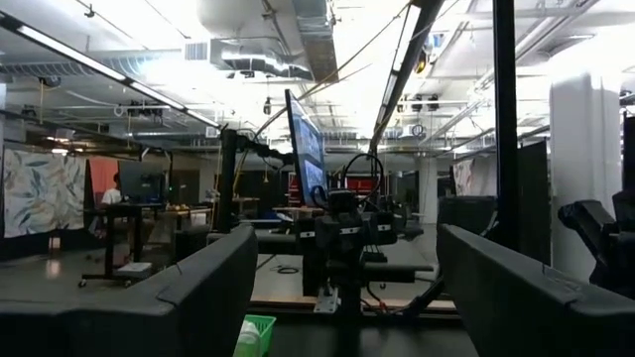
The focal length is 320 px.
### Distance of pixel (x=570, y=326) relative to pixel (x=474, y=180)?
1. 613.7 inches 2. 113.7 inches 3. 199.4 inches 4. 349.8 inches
3

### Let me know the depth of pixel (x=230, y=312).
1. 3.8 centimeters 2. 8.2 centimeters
2

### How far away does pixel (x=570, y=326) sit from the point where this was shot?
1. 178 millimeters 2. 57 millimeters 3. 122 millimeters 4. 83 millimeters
2

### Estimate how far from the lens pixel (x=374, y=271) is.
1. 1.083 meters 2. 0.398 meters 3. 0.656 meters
1

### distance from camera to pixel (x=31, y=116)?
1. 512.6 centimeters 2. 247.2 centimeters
1

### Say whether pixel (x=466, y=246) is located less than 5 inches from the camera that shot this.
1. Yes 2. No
1

